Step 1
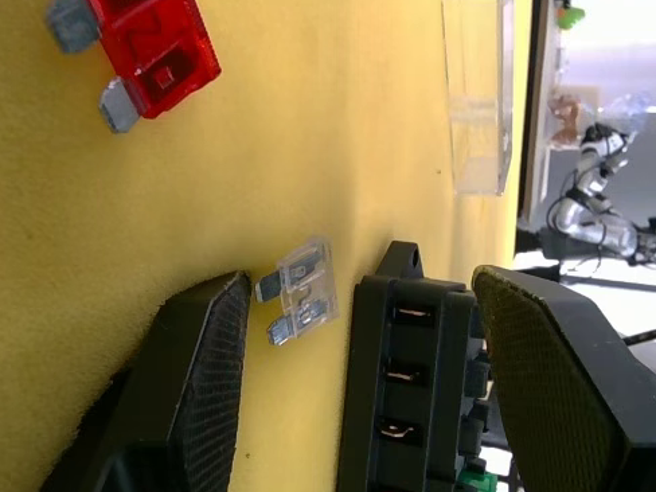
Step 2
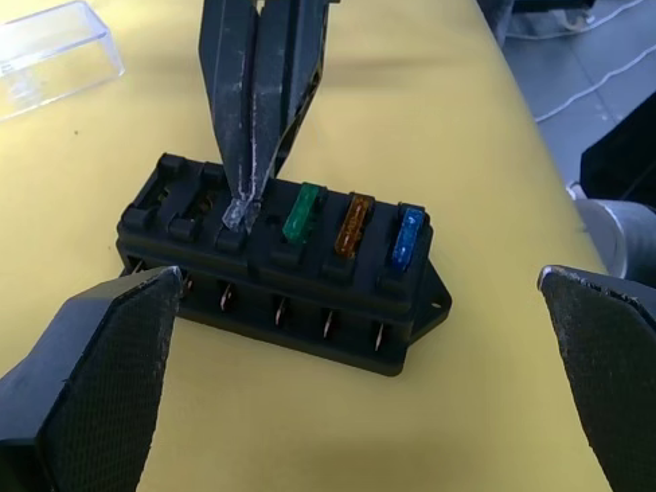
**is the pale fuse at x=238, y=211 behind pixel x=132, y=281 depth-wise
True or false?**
true

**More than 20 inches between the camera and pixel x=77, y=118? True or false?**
false

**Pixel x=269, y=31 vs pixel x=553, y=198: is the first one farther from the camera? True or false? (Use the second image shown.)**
false

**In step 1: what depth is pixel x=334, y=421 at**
around 6 inches

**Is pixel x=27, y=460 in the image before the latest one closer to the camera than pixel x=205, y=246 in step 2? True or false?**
true

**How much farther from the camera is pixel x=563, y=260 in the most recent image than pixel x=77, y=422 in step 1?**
5 inches

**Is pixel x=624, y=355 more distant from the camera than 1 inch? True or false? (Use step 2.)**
true

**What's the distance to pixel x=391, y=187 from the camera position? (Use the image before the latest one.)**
around 7 inches

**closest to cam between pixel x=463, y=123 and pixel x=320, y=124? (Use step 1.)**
pixel x=320, y=124

